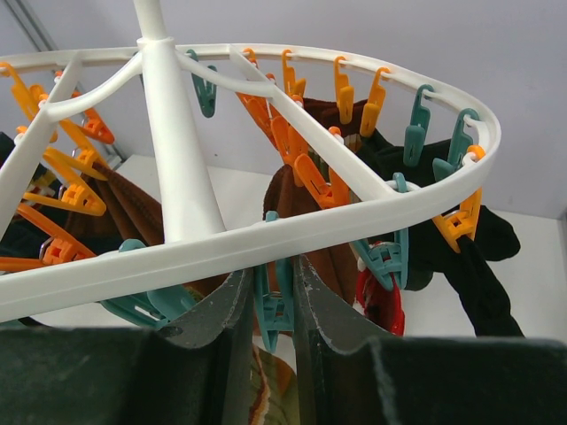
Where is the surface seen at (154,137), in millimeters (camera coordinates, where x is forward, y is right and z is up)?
(172, -64, 39)

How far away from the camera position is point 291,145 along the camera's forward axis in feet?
0.82

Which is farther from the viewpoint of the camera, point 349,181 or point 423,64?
point 423,64

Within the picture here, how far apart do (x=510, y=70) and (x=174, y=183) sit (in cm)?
47.7

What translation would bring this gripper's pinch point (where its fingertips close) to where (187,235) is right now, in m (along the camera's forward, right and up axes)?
(-0.021, -0.032, 0.013)

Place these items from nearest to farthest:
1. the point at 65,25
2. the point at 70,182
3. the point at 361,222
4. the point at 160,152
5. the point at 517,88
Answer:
1. the point at 361,222
2. the point at 160,152
3. the point at 70,182
4. the point at 517,88
5. the point at 65,25

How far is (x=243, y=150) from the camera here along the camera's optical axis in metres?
0.76

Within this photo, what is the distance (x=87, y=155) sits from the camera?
250 mm

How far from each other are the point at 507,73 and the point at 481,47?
50 mm

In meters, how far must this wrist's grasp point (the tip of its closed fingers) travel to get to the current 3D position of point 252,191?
0.60

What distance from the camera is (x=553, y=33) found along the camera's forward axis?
1.291 feet

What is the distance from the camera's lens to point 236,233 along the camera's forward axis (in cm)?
11.7

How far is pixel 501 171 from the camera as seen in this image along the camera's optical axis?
0.55 m

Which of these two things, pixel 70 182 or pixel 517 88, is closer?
pixel 70 182

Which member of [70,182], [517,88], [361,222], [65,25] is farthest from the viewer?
[65,25]

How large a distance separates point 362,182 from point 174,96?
113mm

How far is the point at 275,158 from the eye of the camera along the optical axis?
2.389 feet

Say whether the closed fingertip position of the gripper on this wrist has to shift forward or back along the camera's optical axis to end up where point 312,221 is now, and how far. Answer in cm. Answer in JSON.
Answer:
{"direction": "back", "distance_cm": 2.7}

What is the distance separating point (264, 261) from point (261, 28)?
1.683 ft

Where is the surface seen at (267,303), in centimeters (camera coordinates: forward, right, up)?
(14.6, -0.7, -3.7)

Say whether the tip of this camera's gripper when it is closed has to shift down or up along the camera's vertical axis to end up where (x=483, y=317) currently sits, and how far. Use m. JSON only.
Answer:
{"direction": "down", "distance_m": 0.044}

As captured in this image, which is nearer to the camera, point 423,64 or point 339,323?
point 339,323

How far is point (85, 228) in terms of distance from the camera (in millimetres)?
250

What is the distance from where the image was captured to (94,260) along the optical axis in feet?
0.36

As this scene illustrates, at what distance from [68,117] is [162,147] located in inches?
4.36

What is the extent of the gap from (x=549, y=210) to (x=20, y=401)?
70.6 centimetres

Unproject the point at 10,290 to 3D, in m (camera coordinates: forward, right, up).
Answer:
(0.106, -0.084, -0.023)
